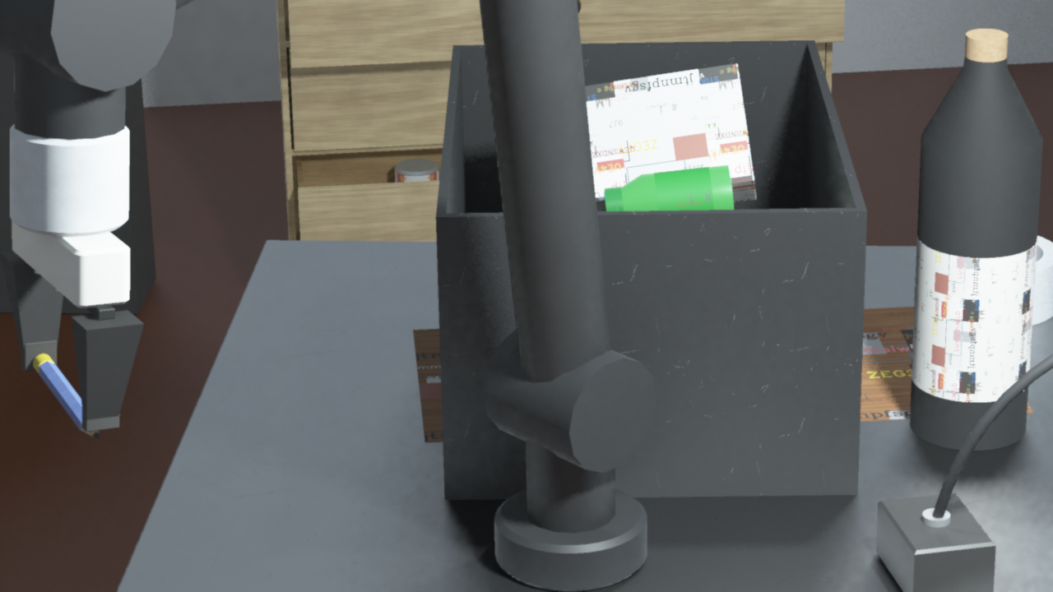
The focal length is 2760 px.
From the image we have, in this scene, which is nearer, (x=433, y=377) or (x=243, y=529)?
(x=243, y=529)

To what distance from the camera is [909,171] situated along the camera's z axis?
484.5cm

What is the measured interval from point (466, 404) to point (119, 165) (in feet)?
1.654

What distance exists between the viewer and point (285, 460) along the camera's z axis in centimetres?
207.0

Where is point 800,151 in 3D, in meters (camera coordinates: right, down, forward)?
(0.230, -0.121, 2.317)

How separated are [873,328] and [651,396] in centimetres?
46.6

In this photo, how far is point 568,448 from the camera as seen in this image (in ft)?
5.997

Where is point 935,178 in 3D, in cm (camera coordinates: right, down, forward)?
(29.7, -8.5, 200.2)

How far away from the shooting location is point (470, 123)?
7.576 feet

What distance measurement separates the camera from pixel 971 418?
2.055 metres

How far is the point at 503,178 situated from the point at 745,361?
27.5cm

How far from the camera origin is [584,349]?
1.826m

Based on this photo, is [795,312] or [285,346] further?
[285,346]

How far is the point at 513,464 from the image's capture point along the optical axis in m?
1.994

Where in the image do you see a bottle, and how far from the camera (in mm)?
(674,191), 2079 mm

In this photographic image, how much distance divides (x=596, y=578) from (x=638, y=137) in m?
0.415

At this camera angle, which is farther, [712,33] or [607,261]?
[712,33]

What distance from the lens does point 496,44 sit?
5.688ft
